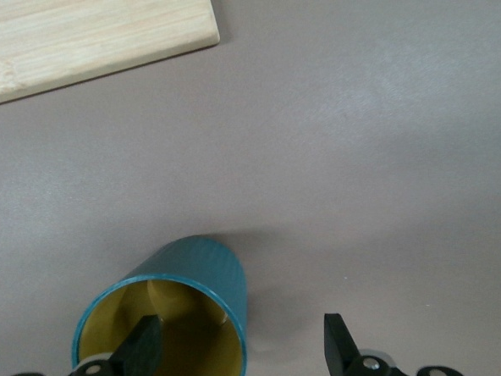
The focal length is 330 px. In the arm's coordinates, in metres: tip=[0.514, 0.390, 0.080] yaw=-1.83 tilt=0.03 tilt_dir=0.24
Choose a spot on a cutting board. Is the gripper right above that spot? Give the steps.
Cutting board: at (92, 34)
Going straight down, the gripper lands at: (242, 323)
Offset right in the picture ~ -0.097 m
Offset up in the picture ~ 0.165 m
Picture right, in the arm's axes = (cos(yaw), sin(yaw)) = (cos(-1.83), sin(-1.83)) = (-0.256, -0.967)
Picture up, in the arm's axes = (-sin(yaw), cos(yaw)) = (0.967, -0.256)
Move = offset right * picture right + offset up * picture up = -0.097 * (-0.256, -0.967) + 0.165 * (0.967, -0.256) = (0.184, 0.052) m
Goal = tip + move = (0.514, 0.390) + (0.184, 0.052) = (0.698, 0.442) m
Distance to move = sqrt(0.184**2 + 0.052**2) = 0.191 m
Lined up (within 0.02 m)? 0.191 >= 0.02, so no
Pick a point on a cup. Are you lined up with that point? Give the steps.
Cup: at (211, 268)
Going straight down, the gripper lands at: (242, 323)
Offset right in the picture ~ -0.017 m
Offset up in the picture ~ 0.025 m
Picture right, in the arm's axes = (cos(yaw), sin(yaw)) = (cos(-1.83), sin(-1.83)) = (-0.256, -0.967)
Picture up, in the arm's axes = (-sin(yaw), cos(yaw)) = (0.967, -0.256)
Move = offset right * picture right + offset up * picture up = -0.017 * (-0.256, -0.967) + 0.025 * (0.967, -0.256) = (0.029, 0.010) m
Goal = tip + move = (0.514, 0.390) + (0.029, 0.010) = (0.543, 0.400) m
Distance to move = sqrt(0.029**2 + 0.010**2) = 0.031 m
Lined up (within 0.02 m)? 0.031 >= 0.02, so no
